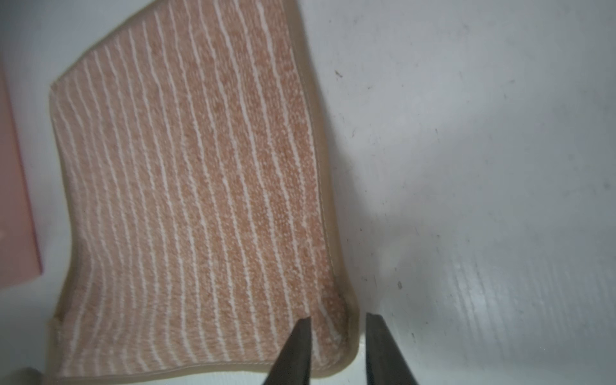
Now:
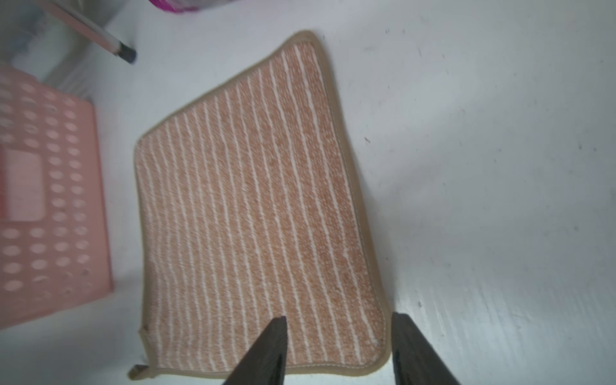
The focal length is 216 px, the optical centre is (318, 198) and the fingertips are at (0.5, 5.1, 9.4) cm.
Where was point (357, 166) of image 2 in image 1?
[325, 110]
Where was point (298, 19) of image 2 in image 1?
out of view
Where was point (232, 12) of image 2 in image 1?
out of view
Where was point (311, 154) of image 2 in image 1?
[265, 94]
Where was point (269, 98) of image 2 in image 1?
[209, 17]
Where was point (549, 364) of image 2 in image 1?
[556, 357]
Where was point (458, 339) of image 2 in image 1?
[446, 328]
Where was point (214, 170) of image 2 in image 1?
[147, 121]
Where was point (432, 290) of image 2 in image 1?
[416, 268]
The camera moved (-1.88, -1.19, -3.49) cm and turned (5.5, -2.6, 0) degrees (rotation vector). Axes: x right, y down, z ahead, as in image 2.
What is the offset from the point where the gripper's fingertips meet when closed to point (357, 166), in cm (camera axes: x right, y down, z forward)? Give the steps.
Match in image 1: (325, 110)
Lens distortion: small
Corrected for the turn = (325, 110) rotated by (-5.5, 2.6, 0) degrees = (334, 133)
Disparity in y = 133 − 166 = -33 px
Pixels from centre = 133 − 198 = -65 px
Depth = (focal length × move down − pixels from centre × move ahead) ÷ disparity = (216 × (-1.19) − (-65) × (-3.49)) ÷ (-33) = (-257.04 − 226.85) ÷ (-33) = -483.89 ÷ (-33) = 14.7 cm
Right of the camera ≈ 2.7 cm
Down from the camera ≈ -2.0 cm
Offset = (right, down, depth) − fingertips = (2.7, -2.0, 14.7) − (0.5, 5.1, 9.4) = (2.2, -7.1, 5.3) cm
Between the fingers? no
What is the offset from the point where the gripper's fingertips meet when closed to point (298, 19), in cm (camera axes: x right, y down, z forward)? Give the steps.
Match in image 1: out of view, so can't triangulate
Estimated depth ≈ 17.4 cm
Right of the camera ≈ -1.7 cm
Down from the camera ≈ -13.5 cm
Offset = (right, down, depth) − fingertips = (-1.7, -13.5, 17.4) − (0.5, 5.1, 9.4) = (-2.2, -18.6, 8.0) cm
Between the fingers? no
